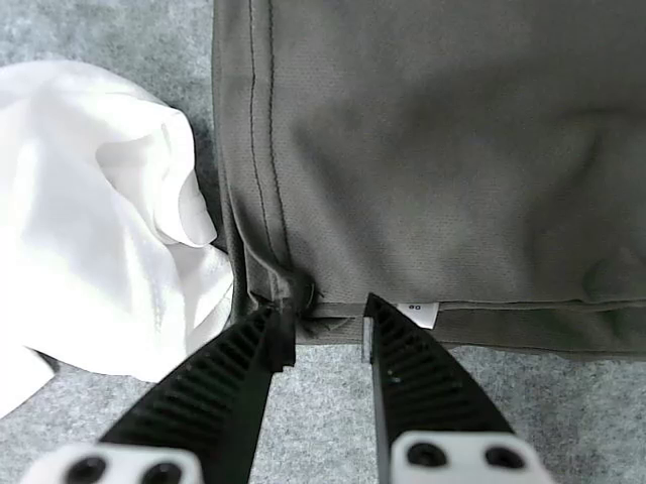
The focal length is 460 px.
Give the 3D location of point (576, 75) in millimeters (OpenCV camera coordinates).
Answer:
(89, -55, 155)

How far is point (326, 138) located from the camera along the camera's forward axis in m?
0.159

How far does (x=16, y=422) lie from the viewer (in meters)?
0.216

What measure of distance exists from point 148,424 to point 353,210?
101 millimetres

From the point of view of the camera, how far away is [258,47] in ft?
0.507

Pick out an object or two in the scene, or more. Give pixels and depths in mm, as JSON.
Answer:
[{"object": "crumpled white shirt", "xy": [92, 223], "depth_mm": 145}]

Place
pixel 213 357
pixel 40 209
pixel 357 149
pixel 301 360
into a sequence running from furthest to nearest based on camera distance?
1. pixel 301 360
2. pixel 357 149
3. pixel 40 209
4. pixel 213 357

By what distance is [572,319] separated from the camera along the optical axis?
17.6 centimetres

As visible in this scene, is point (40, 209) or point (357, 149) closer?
point (40, 209)

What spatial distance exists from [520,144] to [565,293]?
58 millimetres

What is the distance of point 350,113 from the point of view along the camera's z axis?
157mm

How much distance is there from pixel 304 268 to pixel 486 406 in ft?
0.312

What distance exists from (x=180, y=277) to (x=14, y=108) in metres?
0.075

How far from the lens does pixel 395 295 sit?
0.171 metres

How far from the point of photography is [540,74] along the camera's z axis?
0.155 m

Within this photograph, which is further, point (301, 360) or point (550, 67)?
point (301, 360)

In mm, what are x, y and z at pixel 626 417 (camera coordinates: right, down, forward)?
(138, 79, 201)

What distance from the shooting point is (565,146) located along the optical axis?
15.8cm
